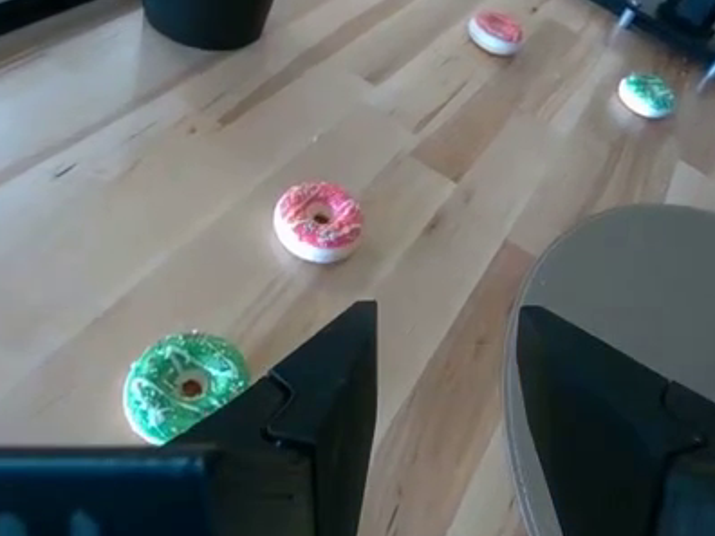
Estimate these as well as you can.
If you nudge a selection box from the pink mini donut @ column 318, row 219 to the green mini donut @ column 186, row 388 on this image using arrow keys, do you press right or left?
left
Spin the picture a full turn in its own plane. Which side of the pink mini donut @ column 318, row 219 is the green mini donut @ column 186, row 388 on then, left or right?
left
